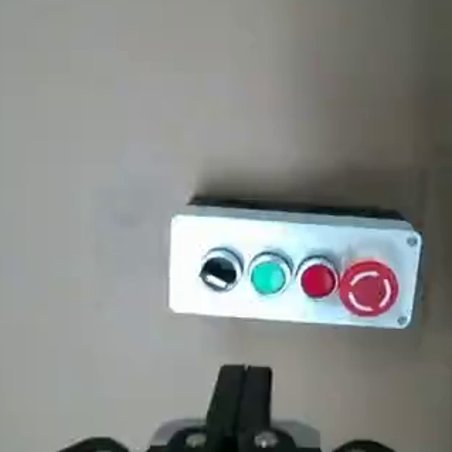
Figure out the length of the control box.
Options: 28.7 centimetres | 17.1 centimetres
17.1 centimetres
